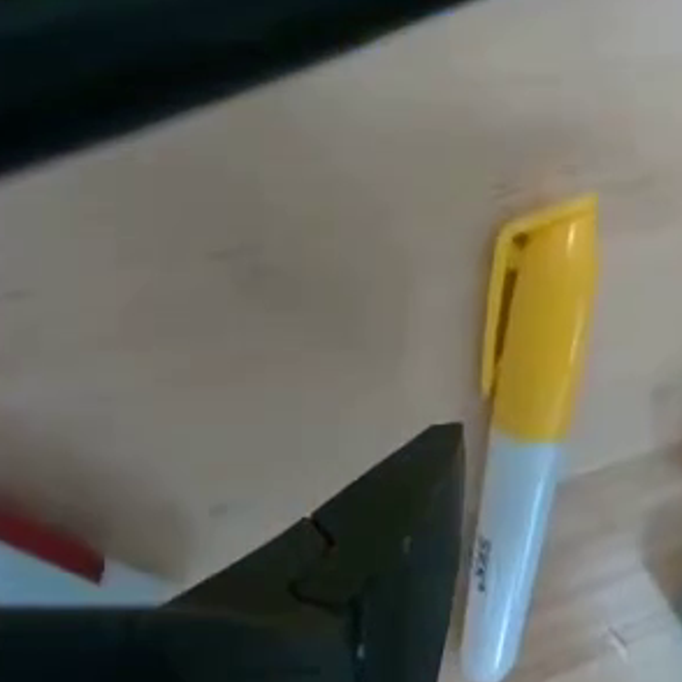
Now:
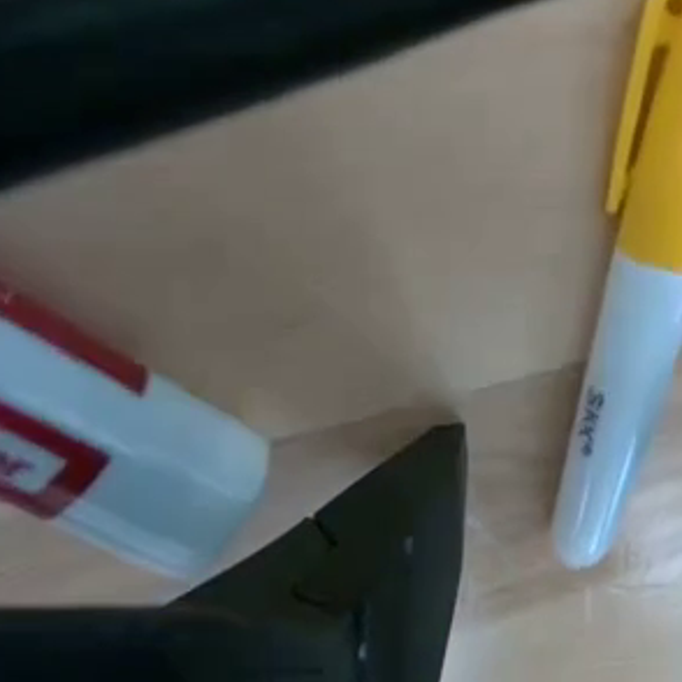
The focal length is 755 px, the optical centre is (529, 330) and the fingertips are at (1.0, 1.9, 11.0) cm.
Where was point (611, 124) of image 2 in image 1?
[477, 330]
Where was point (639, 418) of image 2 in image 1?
[523, 557]
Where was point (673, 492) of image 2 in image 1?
[568, 612]
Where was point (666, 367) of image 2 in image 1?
[547, 509]
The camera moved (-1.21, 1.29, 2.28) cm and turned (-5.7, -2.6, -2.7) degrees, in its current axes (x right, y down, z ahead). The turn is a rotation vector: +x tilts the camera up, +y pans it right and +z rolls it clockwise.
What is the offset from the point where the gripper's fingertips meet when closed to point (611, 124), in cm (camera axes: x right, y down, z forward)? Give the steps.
In image 1: (477, 330)
Lens distortion: small
Corrected for the turn = (477, 330) rotated by (5.7, 2.6, 2.7) degrees = (513, 253)
Disparity in y = 253 − 124 = 129 px
Pixels from centre = 253 − 330 = -77 px
Depth = (focal length × move down − pixels from centre × move ahead) / disparity = (755 × 1.29 − (-77) × 2.28) / 129 = (973.95 − (-175.56)) / 129 = 1149.51 / 129 = 8.9 cm
Right of the camera = (x − centre x) × depth / focal length = (611 − 529) × 8.9 / 755 = 1.0 cm
Down from the camera = (y − centre y) × depth / focal length = (124 − 330) × 8.9 / 755 = -2.4 cm
From the fingertips = (right, down, depth) − fingertips = (1.0, -2.4, 8.9) − (1.0, 1.9, 11.0) = (0.0, -4.3, -2.1) cm
Between the fingers? no
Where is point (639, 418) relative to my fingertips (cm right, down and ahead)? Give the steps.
In image 1: (523, 557)
Lens distortion: small
Corrected for the turn = (523, 557) rotated by (5.7, 2.6, 2.7) degrees = (548, 478)
Disparity in x = 548 − 639 = -91 px
Pixels from centre = 548 − 529 = 19 px
Depth = (focal length × move right − pixels from centre × move ahead) / disparity = (755 × (-1.21) − 19 × 2.28) / (-91) = (-913.55 − 43.32) / (-91) = -956.87 / (-91) = 10.5 cm
Right of the camera = (x − centre x) × depth / focal length = (639 − 529) × 10.5 / 755 = 1.5 cm
Down from the camera = (y − centre y) × depth / focal length = (418 − 330) × 10.5 / 755 = 1.2 cm
From the fingertips = (right, down, depth) − fingertips = (1.5, 1.2, 10.5) − (1.0, 1.9, 11.0) = (0.5, -0.7, -0.5) cm
Between the fingers? yes
